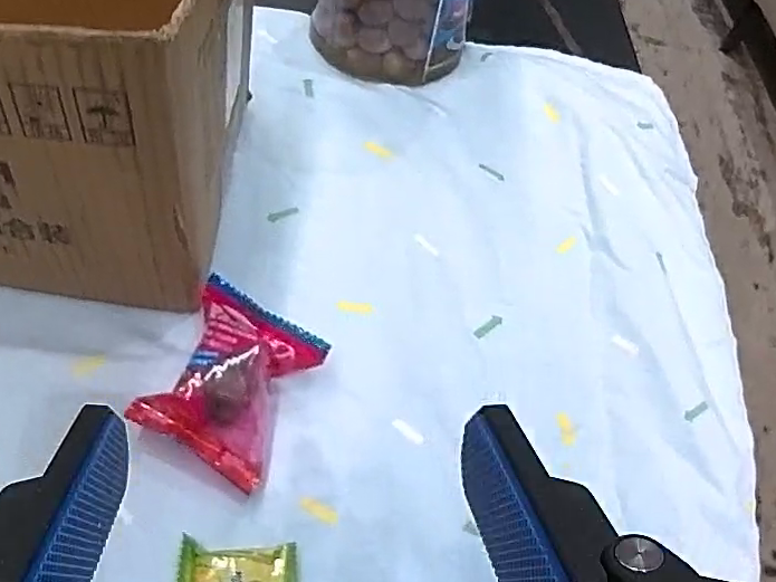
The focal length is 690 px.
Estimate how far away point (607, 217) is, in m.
0.343
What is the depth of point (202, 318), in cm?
29.9
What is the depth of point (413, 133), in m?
0.374
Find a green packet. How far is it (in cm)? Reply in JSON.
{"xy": [257, 579], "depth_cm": 22.3}
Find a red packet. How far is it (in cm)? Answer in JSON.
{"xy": [219, 408], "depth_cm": 25.1}
